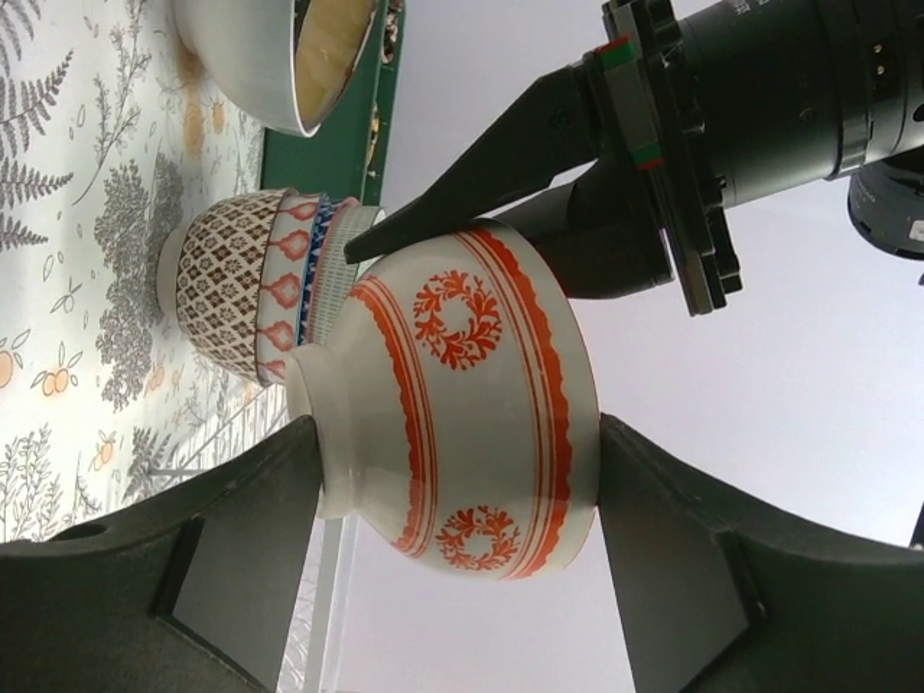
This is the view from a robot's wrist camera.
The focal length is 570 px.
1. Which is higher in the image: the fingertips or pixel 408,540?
the fingertips
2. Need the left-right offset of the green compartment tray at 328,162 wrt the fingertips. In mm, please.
left 108
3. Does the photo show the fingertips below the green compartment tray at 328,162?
yes
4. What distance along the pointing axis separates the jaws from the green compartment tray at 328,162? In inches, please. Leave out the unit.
13.0
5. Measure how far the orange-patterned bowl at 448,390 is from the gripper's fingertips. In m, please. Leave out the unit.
0.020
